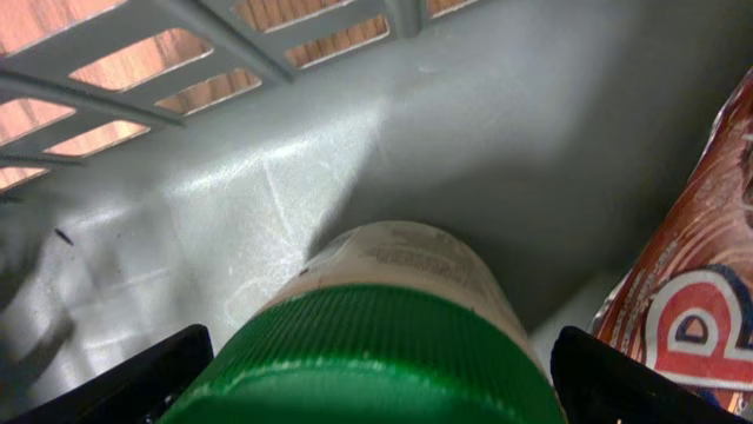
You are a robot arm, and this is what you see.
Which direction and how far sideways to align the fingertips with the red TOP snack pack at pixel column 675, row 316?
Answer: 0.081m to the right
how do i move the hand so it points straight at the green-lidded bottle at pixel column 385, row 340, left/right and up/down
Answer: 0.002m to the right / 0.038m up
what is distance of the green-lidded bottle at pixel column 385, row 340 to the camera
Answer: 0.046m
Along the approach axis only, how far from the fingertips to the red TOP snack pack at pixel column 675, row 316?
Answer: 0.009m
